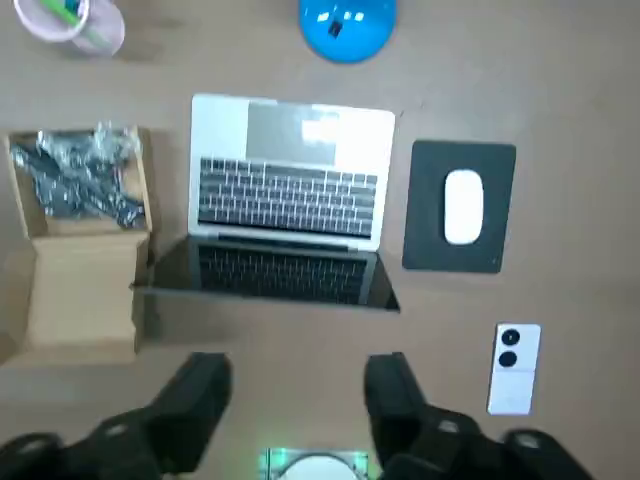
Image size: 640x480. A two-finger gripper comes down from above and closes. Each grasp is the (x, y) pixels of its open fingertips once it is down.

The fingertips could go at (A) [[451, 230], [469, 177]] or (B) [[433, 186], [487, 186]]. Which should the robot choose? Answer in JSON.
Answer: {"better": "B", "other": "too_narrow"}

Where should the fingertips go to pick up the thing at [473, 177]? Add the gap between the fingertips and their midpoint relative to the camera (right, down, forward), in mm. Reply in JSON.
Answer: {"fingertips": [[436, 208], [484, 205]], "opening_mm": 76, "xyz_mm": [216, -59, 608]}

